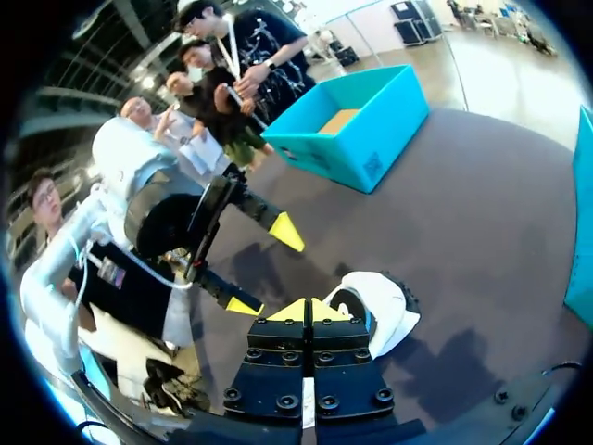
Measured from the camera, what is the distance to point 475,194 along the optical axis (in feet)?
0.736

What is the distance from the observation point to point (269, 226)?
17.7 centimetres

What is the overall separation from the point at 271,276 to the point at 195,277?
22.6 centimetres

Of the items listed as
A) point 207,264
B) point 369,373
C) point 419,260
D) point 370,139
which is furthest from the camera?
point 370,139

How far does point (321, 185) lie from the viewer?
1.523 ft

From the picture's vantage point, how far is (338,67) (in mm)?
3842

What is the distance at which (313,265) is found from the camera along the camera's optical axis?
0.358 metres

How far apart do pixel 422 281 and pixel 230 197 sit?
10.07 inches

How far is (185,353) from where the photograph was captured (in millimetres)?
1740

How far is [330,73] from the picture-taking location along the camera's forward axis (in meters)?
3.805

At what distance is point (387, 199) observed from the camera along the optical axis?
0.330 metres

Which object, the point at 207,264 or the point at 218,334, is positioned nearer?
the point at 207,264

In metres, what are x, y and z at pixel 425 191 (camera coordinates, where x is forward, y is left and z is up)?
(0.288, -0.199, 0.063)

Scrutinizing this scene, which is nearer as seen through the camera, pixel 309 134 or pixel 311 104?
pixel 309 134

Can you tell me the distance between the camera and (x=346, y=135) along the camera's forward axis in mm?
275

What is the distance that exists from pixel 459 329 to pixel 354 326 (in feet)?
0.653

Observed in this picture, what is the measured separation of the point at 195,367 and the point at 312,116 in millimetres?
2528

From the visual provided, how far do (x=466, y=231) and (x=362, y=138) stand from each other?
0.220m

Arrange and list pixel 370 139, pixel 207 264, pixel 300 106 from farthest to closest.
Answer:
pixel 300 106 > pixel 370 139 > pixel 207 264

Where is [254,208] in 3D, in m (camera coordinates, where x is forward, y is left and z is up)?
(0.179, 0.052, 0.019)

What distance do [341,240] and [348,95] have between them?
49.1 centimetres

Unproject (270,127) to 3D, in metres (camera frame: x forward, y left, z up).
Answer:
(0.541, 0.123, 0.312)

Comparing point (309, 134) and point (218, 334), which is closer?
point (309, 134)
